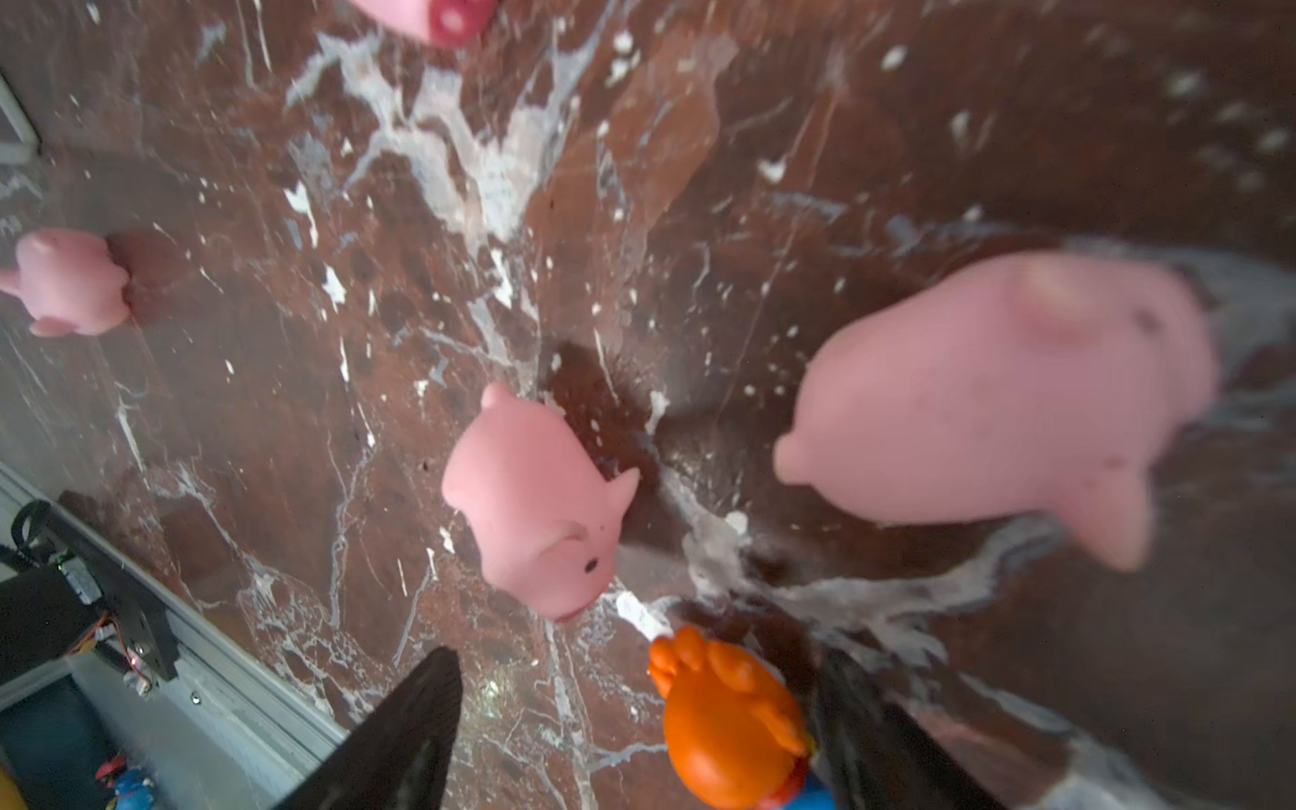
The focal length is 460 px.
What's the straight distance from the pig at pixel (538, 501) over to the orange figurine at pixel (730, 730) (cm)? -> It comes to 5.7 cm.
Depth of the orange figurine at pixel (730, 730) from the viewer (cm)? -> The camera is 9.0 cm from the orange figurine at pixel (730, 730).
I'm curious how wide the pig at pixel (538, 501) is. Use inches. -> About 1.6 in across.
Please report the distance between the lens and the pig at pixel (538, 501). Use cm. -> 9.0 cm or so.
